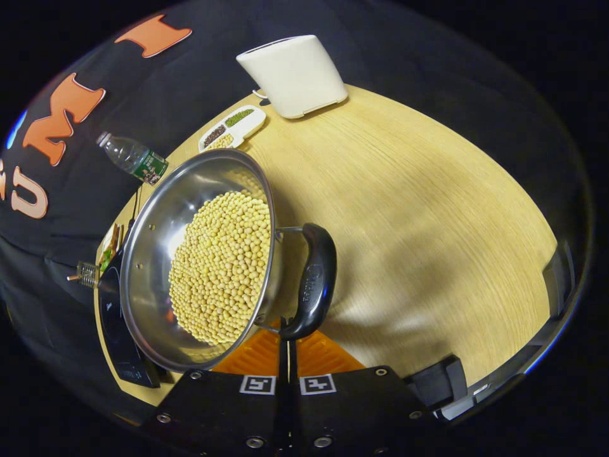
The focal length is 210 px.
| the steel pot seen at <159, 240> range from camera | 25 centimeters |
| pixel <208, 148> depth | 34 centimeters |
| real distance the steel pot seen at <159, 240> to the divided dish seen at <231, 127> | 28 centimeters |
